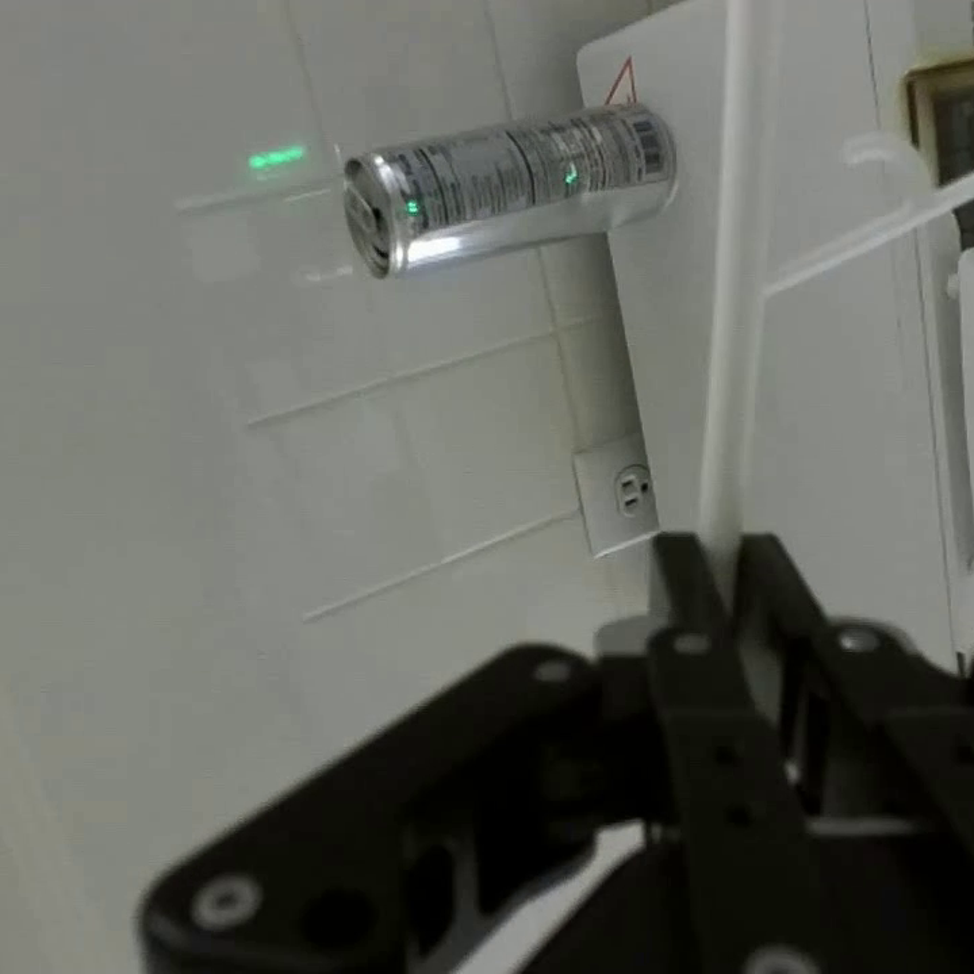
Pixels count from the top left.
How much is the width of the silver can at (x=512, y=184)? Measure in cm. 6 cm
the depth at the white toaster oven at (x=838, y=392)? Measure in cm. 45 cm
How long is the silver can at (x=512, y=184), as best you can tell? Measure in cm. 16 cm
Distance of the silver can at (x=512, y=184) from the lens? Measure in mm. 453 mm
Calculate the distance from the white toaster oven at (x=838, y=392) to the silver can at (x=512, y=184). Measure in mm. 176 mm
